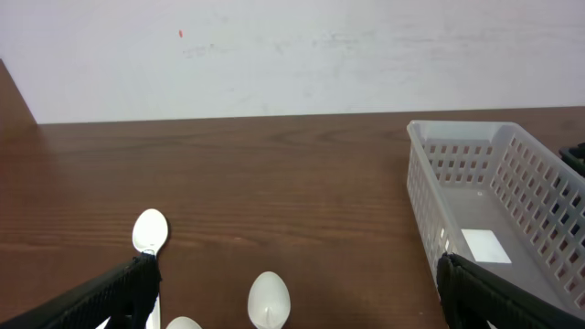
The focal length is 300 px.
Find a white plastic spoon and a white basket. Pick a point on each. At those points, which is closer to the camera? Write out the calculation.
White plastic spoon: at (269, 298), depth ≈ 26.7 cm
White basket: at (492, 184), depth ≈ 37.2 cm
Compare the depths: 26.7 < 37.2
Closer: white plastic spoon
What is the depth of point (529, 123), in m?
0.554
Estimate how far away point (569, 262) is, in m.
0.252
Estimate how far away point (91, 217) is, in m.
0.370
